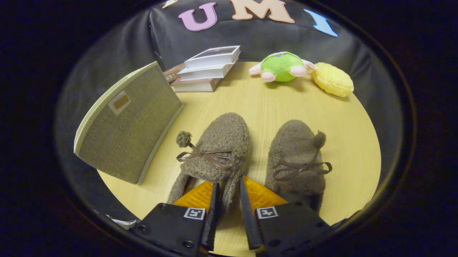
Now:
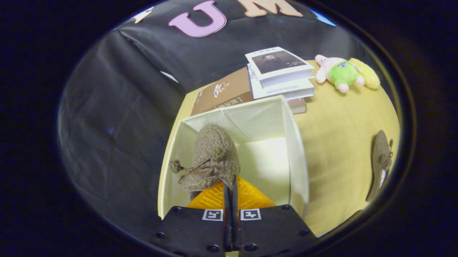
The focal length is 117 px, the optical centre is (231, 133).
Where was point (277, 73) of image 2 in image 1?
[201, 57]
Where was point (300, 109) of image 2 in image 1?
[206, 88]
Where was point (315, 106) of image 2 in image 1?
[227, 89]
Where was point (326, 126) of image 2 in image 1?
[221, 104]
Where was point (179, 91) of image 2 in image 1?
hidden
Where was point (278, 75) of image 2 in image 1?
[198, 59]
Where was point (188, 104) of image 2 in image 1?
hidden
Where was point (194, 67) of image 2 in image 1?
[178, 53]
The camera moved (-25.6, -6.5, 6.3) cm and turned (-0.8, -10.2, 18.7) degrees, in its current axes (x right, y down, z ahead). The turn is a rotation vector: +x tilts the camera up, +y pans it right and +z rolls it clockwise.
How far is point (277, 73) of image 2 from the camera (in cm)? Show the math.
Same point in image 1: (201, 57)
Lens distortion: too large to triangulate
Depth ≈ 25.2 cm
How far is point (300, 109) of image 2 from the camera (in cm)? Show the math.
Same point in image 1: (206, 88)
Lens distortion: too large to triangulate
Depth ≈ 27.9 cm
